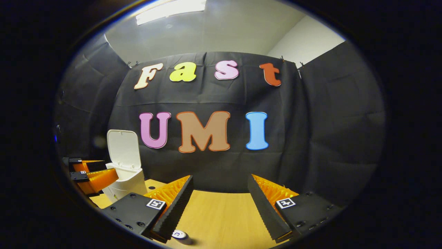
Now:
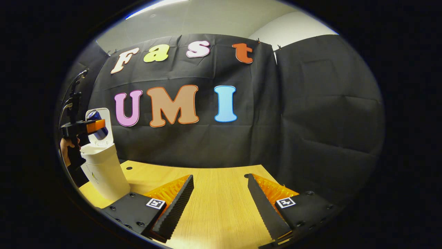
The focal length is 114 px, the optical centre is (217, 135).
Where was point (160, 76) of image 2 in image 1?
[190, 99]
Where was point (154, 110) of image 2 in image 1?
[184, 136]
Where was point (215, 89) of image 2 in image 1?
[247, 116]
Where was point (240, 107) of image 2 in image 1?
[271, 134]
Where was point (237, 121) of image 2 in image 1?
[268, 149]
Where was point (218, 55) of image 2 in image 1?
[247, 78]
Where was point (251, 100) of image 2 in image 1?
[283, 127]
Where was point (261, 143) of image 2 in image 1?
[290, 169]
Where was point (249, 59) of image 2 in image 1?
[277, 81]
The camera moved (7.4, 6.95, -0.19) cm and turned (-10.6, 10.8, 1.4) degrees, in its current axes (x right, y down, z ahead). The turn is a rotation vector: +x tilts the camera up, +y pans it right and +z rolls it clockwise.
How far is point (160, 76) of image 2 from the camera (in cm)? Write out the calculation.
Match in image 1: (190, 99)
Lens distortion: too large to triangulate
Depth by eye ≈ 68.0 cm
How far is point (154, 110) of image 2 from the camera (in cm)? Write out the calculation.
Match in image 1: (184, 136)
Lens distortion: too large to triangulate
Depth by eye ≈ 70.2 cm
